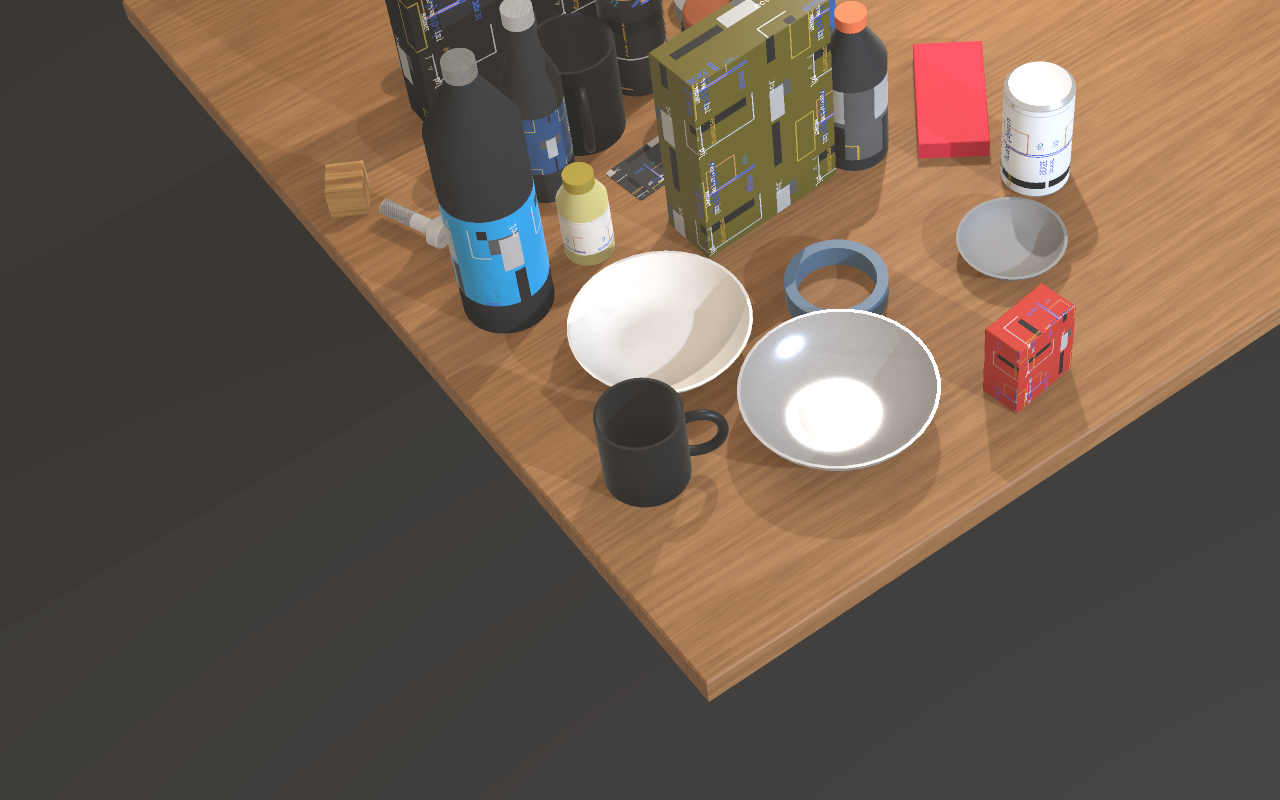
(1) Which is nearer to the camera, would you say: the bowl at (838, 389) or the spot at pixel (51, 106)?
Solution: The bowl at (838, 389)
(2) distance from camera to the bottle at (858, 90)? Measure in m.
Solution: ~2.15 meters
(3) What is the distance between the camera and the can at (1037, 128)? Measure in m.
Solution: ~2.11 meters
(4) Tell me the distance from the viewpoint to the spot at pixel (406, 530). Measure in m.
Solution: ~2.81 meters
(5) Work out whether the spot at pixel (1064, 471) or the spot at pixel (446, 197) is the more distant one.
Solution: The spot at pixel (1064, 471)
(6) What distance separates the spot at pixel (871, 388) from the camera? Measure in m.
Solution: ~2.06 meters
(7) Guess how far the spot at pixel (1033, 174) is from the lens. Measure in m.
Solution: ~2.16 meters
